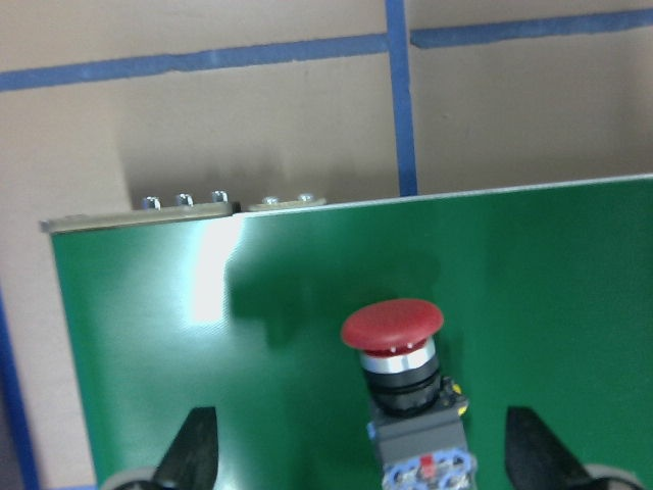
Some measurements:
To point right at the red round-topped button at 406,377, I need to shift 0.7 inches to the right and 0.1 inches up.
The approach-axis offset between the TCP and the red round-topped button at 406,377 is 1.2 inches.
